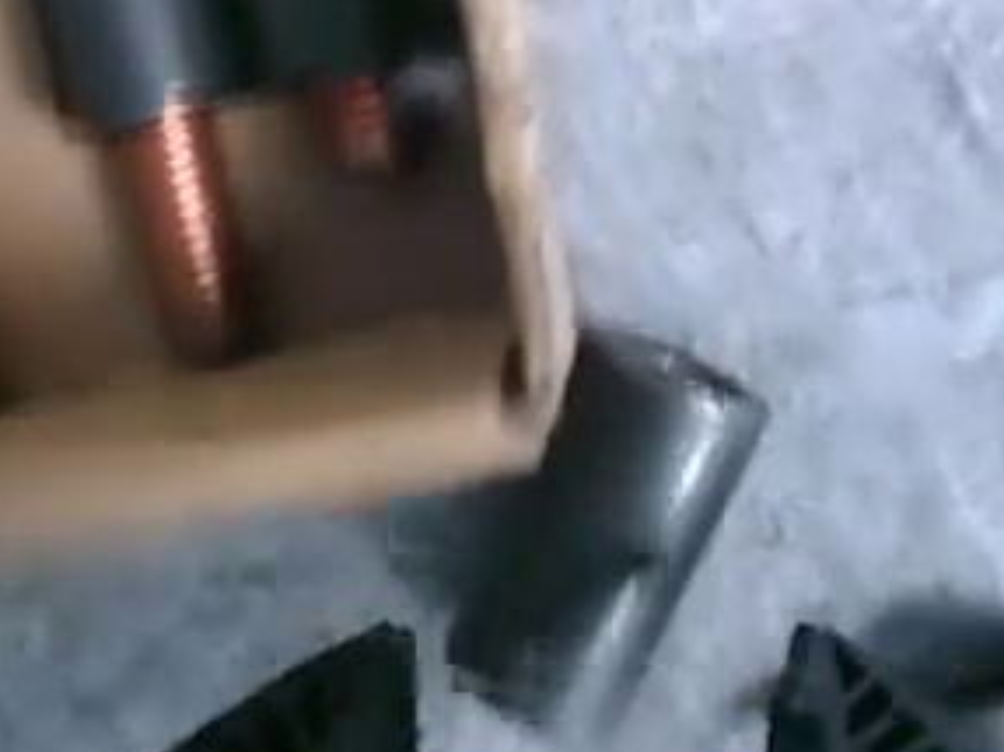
How broad is the short dark grey metal sleeve at (x=606, y=533)?
=> 1.7 cm
Give me the range from the camera to the short dark grey metal sleeve at (x=606, y=533).
=> 13.5 cm
I need the length of the short dark grey metal sleeve at (x=606, y=533).
=> 3.5 cm
